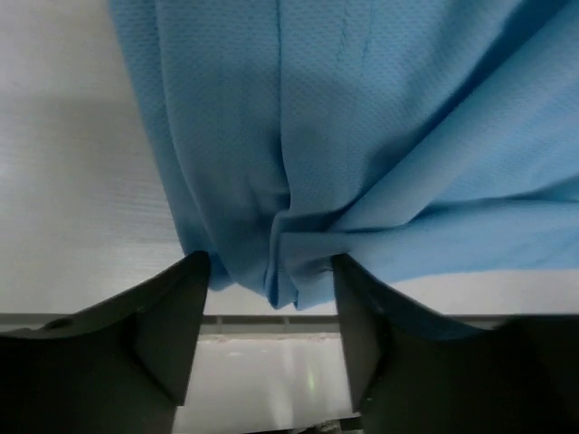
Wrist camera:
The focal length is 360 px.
Where along the depth axis is pixel (94, 15), counting from the camera?
A. 3.2 inches B. 5.0 inches
A.

Please tell me the depth of the shorts at (362, 136) as seen from the camera.
A. 17.6 inches B. 2.2 inches C. 4.4 inches D. 8.8 inches
C.

Can you tell how much farther the camera is from pixel (181, 332) than from pixel (137, 309)?
A. 0.5 inches B. 1.0 inches C. 0.3 inches
B.

depth of pixel (119, 348)
A. 4.2 inches B. 1.2 inches C. 2.8 inches D. 1.8 inches
C.

I want to know how far pixel (213, 287) is from the camera.
A. 14.1 inches B. 61.1 inches C. 6.8 inches D. 29.3 inches
C.

In this picture, how far from the camera is pixel (106, 74)?
A. 3.7 inches B. 2.0 inches
A.

Give the depth of pixel (284, 73) relative to the camera.
A. 2.0 inches B. 3.7 inches
B.

